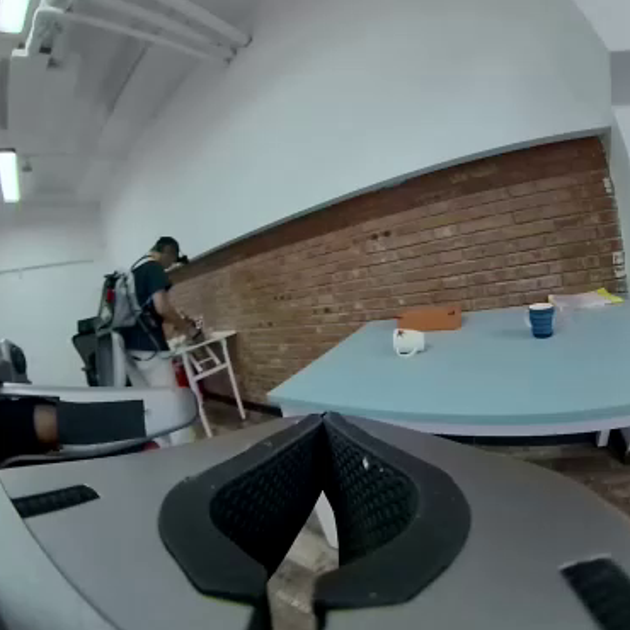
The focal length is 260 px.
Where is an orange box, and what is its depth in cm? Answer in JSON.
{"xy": [438, 319], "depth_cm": 92.6}
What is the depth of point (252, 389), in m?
2.09
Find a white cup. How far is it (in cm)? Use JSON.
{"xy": [407, 339], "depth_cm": 77.5}
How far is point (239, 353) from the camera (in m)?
2.11
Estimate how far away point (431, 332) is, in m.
0.94
